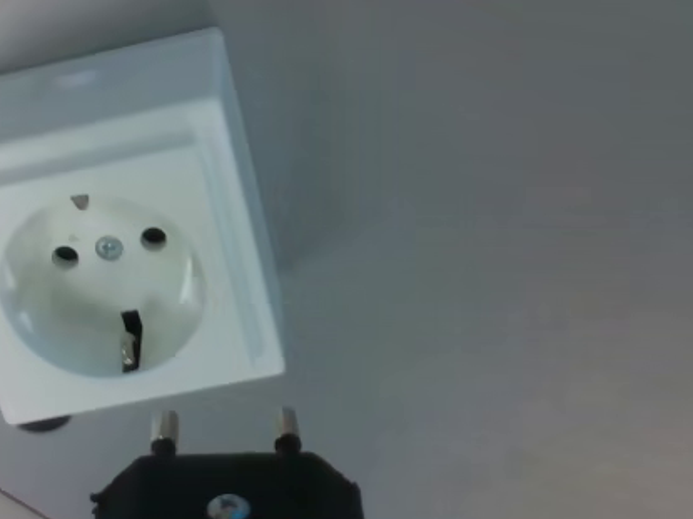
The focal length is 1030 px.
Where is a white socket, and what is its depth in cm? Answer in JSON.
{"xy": [85, 186], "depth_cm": 18.9}
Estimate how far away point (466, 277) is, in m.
0.251
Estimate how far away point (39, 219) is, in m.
0.199
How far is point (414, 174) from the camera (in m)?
0.239
